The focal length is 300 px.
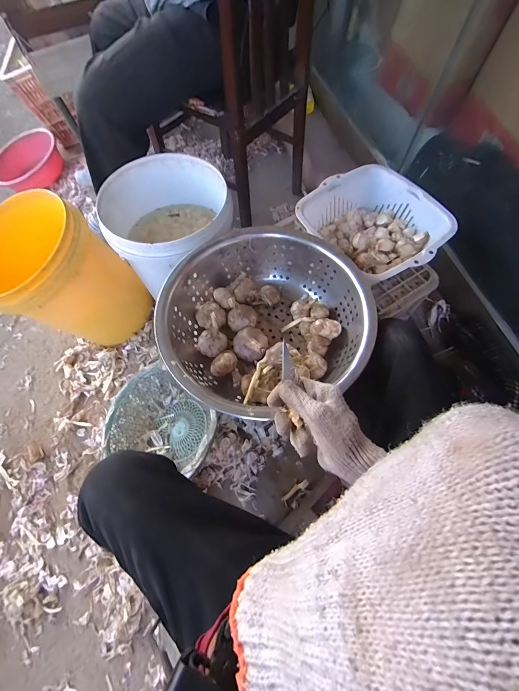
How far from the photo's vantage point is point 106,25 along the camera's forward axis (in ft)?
3.206

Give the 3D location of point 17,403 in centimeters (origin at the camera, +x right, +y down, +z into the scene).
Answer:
(-85.2, 20.6, 104.6)

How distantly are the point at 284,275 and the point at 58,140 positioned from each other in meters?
1.653

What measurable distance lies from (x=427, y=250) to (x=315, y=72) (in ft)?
3.756

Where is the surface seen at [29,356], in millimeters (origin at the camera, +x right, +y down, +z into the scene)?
(-853, 42, 1104)

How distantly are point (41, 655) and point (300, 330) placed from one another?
103.6cm

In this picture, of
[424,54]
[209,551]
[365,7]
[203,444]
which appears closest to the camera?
[209,551]

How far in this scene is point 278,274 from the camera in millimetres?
646

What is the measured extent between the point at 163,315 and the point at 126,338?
0.572 m

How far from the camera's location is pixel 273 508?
29.42 inches

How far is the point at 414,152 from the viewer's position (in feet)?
2.882

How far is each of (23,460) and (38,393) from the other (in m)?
0.222

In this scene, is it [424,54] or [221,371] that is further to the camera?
[424,54]

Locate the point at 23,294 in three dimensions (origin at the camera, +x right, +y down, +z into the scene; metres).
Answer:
(-0.527, -0.114, 0.663)

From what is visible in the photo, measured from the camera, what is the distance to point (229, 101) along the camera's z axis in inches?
29.03

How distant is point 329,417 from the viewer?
32.1 centimetres

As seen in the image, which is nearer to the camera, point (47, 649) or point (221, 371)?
point (221, 371)

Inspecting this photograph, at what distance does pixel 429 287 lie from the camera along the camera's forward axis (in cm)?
67.7

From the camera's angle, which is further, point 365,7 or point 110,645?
point 365,7

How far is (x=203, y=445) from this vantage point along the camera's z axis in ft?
2.190

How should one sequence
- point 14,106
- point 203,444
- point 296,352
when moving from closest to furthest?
point 296,352, point 203,444, point 14,106

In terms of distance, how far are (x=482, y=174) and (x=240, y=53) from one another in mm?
635

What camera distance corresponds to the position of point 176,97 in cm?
76.8
